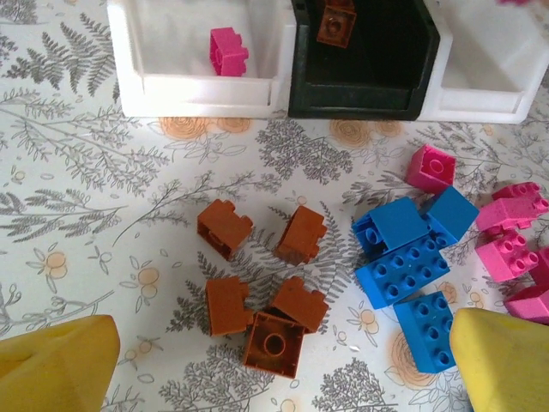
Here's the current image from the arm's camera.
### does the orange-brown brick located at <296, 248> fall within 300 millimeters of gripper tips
Yes.

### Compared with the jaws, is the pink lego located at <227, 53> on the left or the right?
The pink lego located at <227, 53>? left.

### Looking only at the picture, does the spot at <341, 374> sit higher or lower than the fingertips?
The spot at <341, 374> is lower in the picture.

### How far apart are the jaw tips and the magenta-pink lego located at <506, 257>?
Around 25.1 centimeters, I'd say.

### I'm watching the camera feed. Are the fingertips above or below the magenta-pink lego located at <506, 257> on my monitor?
The fingertips appear below the magenta-pink lego located at <506, 257> in the camera image.

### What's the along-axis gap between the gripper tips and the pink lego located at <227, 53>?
22.8 centimeters ahead.

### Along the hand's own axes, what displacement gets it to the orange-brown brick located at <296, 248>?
Shift 1.0 centimeters right, 4.7 centimeters down and 11.4 centimeters forward.

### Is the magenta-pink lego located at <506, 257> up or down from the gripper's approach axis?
To aim directly at the magenta-pink lego located at <506, 257>, the end effector must shift, in its own frame, down.

